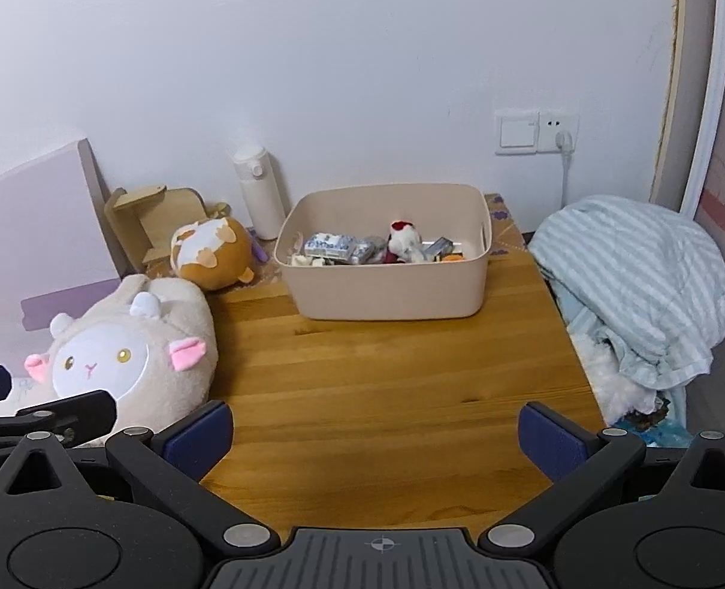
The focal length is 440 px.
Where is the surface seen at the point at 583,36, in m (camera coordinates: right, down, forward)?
(0.383, -0.462, 0.620)

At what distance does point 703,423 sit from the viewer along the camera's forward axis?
0.722 metres

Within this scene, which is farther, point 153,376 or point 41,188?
point 41,188

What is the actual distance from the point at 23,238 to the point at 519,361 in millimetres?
991

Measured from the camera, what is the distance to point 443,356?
22.60 inches

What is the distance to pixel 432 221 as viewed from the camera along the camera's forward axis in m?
0.721

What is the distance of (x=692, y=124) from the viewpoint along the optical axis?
67.7cm

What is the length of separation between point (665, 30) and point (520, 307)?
62.3cm

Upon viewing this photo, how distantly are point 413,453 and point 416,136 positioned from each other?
0.545 meters

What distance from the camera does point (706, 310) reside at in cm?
55.8

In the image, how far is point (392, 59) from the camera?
66.8cm

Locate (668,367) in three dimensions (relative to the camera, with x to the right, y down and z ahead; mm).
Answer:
(439, 104, 524)

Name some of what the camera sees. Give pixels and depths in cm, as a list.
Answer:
- blue-patterned packet [331, 245]: 63.1 cm
- red-and-white plush toy [405, 240]: 69.0 cm

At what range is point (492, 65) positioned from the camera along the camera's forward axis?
26.43 inches

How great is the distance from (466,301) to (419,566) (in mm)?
551

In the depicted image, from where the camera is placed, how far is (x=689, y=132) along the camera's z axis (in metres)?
0.691

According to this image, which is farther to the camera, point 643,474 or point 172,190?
point 172,190

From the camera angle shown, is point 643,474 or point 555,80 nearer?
point 643,474
